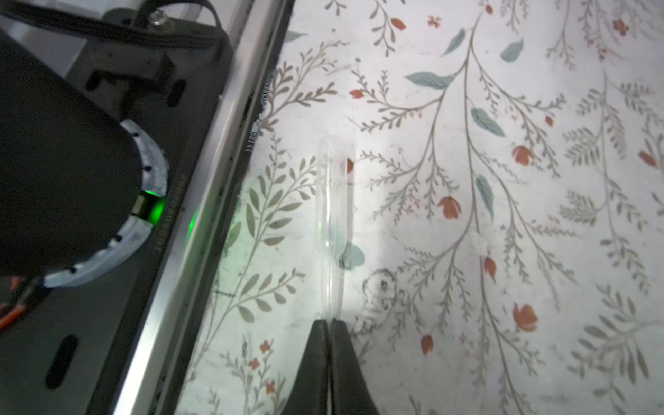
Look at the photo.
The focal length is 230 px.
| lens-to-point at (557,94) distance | 14.7 centimeters. |
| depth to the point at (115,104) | 10.5 centimeters. |
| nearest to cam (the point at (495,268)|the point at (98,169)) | The point at (98,169). |
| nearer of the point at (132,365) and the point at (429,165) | The point at (132,365). |
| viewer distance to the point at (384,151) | 12.6 centimeters. |
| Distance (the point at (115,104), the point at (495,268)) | 19.3 centimeters. |
